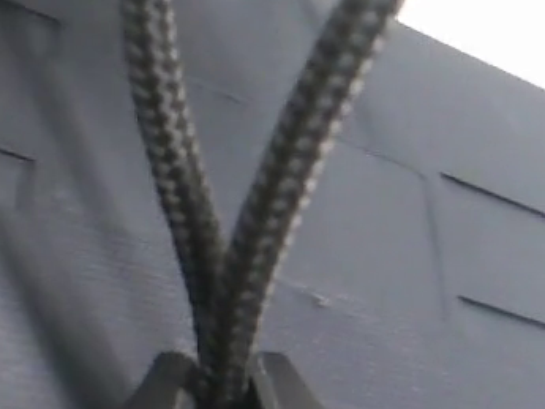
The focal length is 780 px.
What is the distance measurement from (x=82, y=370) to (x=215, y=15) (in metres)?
0.10

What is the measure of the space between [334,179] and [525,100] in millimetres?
96

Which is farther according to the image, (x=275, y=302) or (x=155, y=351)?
(x=275, y=302)

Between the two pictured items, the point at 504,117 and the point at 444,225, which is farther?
the point at 504,117

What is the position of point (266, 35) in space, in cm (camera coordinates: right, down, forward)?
(-0.2, -4.3, 20.2)

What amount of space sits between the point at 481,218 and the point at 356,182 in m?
0.04

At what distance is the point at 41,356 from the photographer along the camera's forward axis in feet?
0.42

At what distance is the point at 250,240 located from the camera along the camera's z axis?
100 millimetres

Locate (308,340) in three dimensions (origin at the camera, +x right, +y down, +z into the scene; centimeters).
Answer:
(0.8, 2.8, 16.3)

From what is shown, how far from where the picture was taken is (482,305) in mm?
198

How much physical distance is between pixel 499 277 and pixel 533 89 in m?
0.08

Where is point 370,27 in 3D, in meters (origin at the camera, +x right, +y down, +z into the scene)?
(0.011, -0.020, 0.089)

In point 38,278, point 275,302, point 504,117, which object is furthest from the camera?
point 504,117

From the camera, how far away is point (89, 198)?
149mm

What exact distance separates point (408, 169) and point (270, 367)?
0.11 metres

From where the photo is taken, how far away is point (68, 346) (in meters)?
0.13

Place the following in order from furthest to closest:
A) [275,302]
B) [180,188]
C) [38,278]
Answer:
1. [275,302]
2. [38,278]
3. [180,188]

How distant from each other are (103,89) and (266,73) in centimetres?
4.7

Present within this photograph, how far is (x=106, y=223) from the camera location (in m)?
0.15

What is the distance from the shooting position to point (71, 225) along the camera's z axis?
0.473 feet

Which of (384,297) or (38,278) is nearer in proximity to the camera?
(38,278)

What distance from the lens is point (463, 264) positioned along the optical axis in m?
0.20

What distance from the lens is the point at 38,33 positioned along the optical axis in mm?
162
